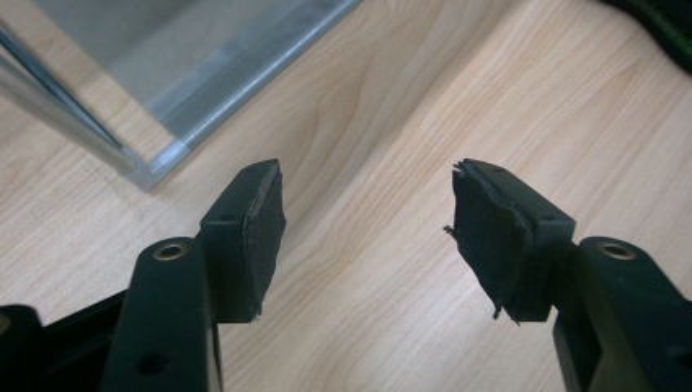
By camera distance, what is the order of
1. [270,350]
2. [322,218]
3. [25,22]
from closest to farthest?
[270,350], [322,218], [25,22]

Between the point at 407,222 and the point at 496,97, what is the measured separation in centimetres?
11.0

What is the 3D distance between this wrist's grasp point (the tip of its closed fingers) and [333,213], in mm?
105

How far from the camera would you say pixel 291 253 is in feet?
0.665

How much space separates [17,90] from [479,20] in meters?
0.265

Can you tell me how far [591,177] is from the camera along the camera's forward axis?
22.8cm

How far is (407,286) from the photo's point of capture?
202 mm

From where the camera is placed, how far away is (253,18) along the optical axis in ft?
0.797

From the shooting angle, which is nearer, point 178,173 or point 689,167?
point 178,173

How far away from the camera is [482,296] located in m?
0.203

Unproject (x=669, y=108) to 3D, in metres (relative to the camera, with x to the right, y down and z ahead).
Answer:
(0.227, -0.061, 0.246)

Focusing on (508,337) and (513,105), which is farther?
(513,105)

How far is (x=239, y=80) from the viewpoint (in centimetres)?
22.9

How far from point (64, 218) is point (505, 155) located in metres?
0.267

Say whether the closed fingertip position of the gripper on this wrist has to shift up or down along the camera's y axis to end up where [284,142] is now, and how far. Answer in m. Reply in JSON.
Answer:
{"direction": "up", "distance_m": 0.029}

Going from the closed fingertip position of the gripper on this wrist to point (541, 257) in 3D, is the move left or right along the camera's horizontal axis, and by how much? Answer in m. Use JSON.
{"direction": "right", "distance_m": 0.029}

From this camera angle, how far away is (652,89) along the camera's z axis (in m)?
0.250

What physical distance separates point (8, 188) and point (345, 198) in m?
0.194

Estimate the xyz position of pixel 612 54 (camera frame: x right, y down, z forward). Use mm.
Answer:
(194, -103, 256)

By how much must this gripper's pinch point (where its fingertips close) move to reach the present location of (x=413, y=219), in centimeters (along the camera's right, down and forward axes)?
(3.6, 1.9, 10.5)

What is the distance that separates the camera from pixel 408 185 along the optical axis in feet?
0.717

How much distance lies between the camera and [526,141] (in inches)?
9.14

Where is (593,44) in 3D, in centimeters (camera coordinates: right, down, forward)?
(18.1, -11.1, 25.7)

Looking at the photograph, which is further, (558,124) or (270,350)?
(558,124)

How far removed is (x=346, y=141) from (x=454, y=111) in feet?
0.247

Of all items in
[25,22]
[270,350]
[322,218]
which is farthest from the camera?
[25,22]

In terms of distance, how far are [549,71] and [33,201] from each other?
339 mm
